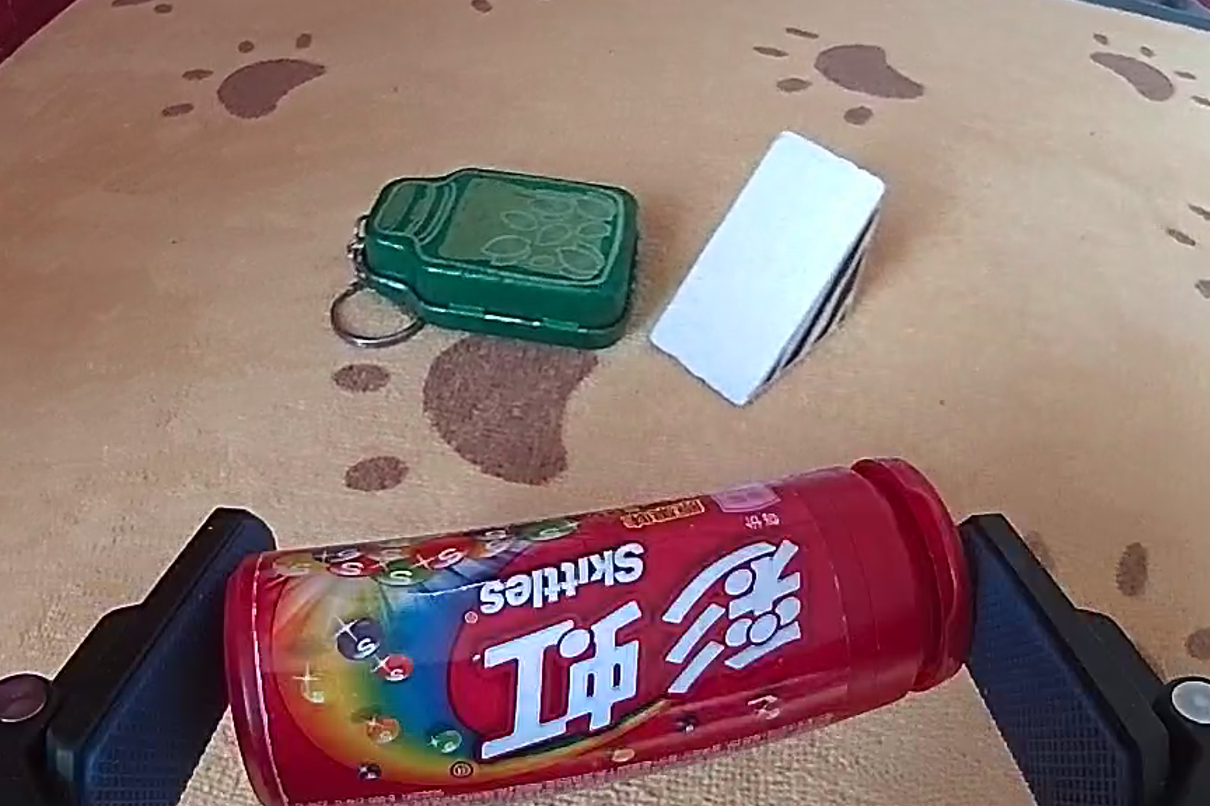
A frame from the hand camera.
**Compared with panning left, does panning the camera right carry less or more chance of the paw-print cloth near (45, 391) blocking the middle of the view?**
less

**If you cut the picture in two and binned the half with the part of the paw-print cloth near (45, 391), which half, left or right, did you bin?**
left

